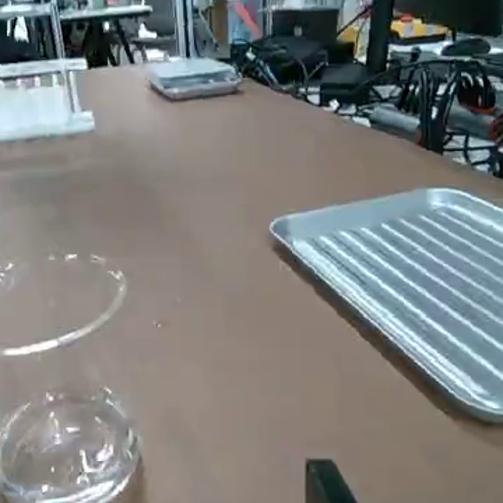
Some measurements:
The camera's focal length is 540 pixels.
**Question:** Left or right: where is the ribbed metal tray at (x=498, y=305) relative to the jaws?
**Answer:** right

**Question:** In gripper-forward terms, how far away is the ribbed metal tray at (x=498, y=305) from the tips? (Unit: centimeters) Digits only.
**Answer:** 20.4

